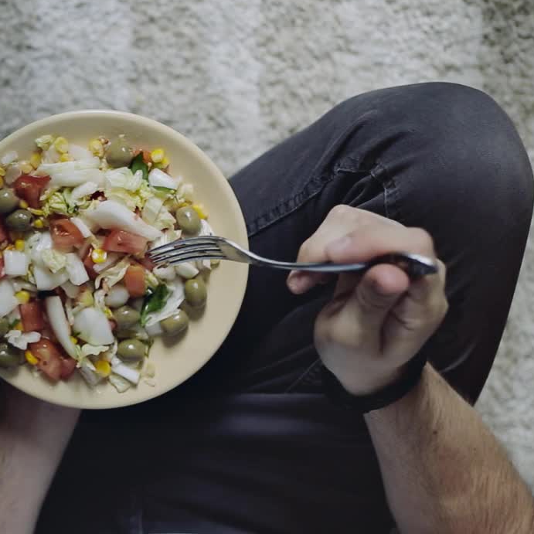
does the salad in bowl exceed 45 cm in distance from the camera
yes
what is distance of the bowl rim to the camera
Report lengths in cm. Round it.
73 cm
Need depth of the silver fork from the camera. Report lengths in cm. Round it.
67 cm
Range to the spot at pixel x=164, y=355 in cm? Round it.
73 cm
What's the distance from my viewpoint to the spot at pixel x=393, y=35 in cm? Round it.
100 cm
Camera distance of the spot at pixel x=202, y=295 in cm? Round it.
72 cm
